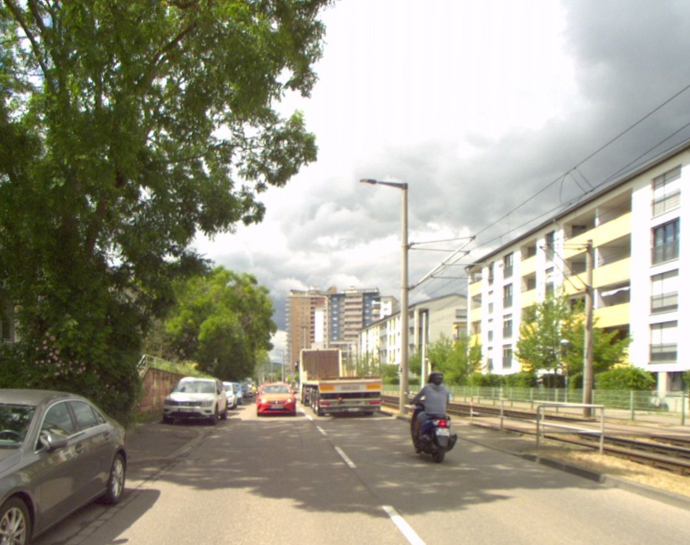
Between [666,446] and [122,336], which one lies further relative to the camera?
[666,446]

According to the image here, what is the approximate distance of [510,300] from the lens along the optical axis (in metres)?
54.0

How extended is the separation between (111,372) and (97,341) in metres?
1.10

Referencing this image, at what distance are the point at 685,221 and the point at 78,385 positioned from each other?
32154 mm

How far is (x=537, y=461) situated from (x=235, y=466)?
18.0 feet

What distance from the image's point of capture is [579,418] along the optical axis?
22.1m

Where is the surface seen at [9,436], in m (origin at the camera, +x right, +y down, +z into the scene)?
(-4.12, 1.94, 6.16)

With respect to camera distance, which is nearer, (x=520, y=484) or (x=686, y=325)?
(x=520, y=484)

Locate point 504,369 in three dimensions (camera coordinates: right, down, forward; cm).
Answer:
(1423, 916, 5386)

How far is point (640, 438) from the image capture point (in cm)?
1548

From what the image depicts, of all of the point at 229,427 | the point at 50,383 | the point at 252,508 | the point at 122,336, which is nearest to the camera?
the point at 252,508

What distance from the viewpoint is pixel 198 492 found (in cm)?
774

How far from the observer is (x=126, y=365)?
469 inches

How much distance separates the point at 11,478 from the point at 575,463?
356 inches

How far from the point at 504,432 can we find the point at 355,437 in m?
4.02

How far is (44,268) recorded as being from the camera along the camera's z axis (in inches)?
433

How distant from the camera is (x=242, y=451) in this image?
1234cm

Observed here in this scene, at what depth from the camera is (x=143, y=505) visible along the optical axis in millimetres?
6769

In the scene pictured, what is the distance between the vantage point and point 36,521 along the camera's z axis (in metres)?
4.26

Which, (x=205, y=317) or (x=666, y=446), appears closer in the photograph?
(x=666, y=446)

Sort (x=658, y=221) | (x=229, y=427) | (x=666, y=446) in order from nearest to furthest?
1. (x=666, y=446)
2. (x=229, y=427)
3. (x=658, y=221)

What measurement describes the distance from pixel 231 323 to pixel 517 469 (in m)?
31.3

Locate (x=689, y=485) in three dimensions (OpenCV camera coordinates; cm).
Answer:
(508, 322, 873)
